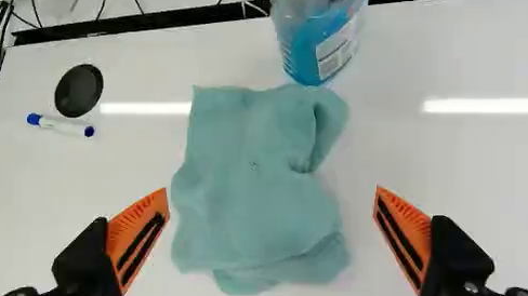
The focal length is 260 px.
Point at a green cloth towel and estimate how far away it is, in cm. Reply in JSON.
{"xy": [259, 225], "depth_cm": 25.3}
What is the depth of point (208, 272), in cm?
30.4
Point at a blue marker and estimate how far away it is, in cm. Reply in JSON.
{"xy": [64, 126], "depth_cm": 38.6}
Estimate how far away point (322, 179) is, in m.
0.303
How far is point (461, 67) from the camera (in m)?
0.300
